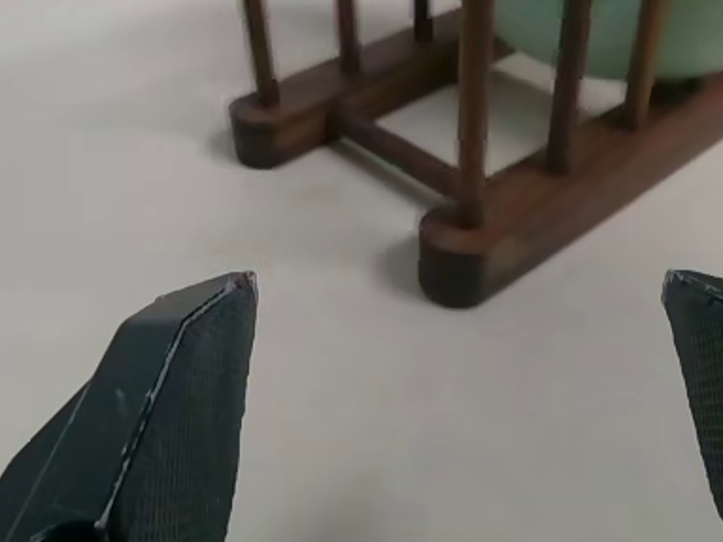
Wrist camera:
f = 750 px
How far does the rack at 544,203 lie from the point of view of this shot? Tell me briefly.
About 212 millimeters from the camera.
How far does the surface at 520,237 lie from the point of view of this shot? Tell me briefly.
About 204 millimeters from the camera.
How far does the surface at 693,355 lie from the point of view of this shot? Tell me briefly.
About 97 millimeters from the camera.
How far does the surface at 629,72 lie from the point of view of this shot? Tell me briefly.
About 228 millimeters from the camera.
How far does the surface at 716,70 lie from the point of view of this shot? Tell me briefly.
About 257 millimeters from the camera.
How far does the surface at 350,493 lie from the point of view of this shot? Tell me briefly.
About 152 millimeters from the camera.
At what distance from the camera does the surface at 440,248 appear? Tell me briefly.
198 millimeters or so.
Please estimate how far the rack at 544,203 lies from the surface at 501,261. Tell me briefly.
Around 25 millimeters, point to point.
